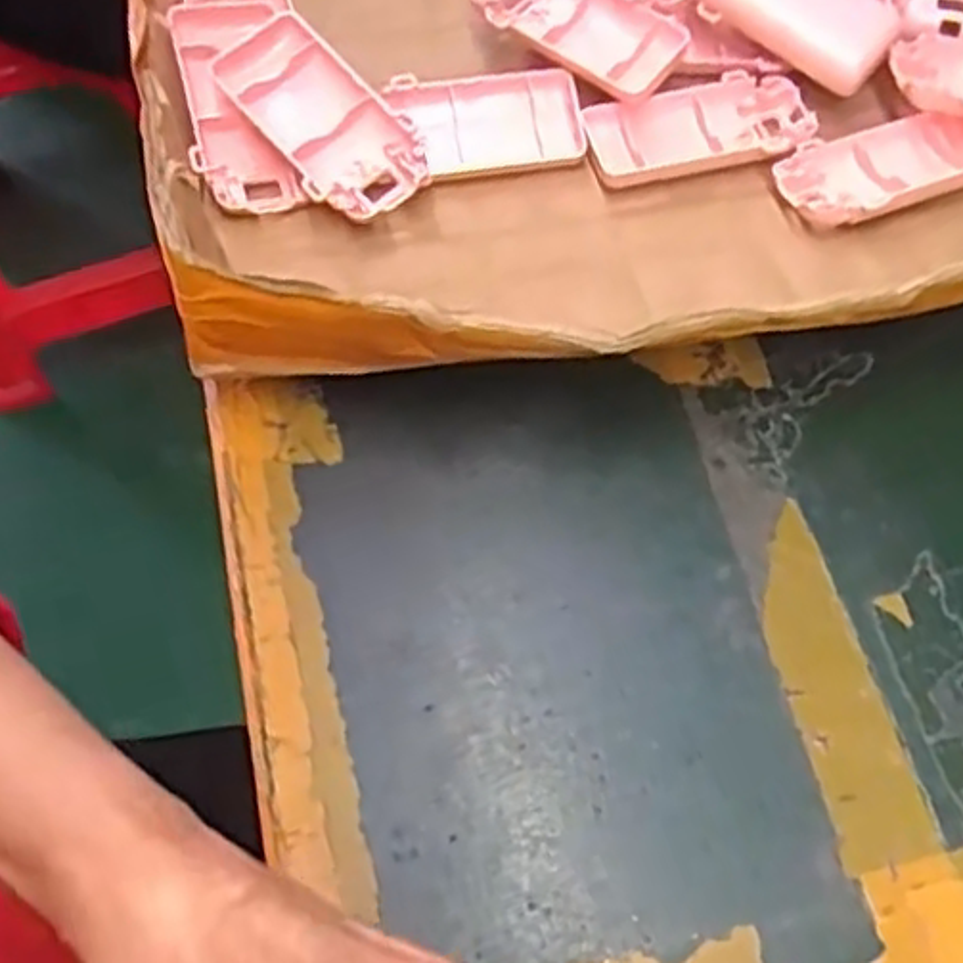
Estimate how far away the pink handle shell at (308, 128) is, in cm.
44.9
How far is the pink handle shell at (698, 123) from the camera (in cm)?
46.9
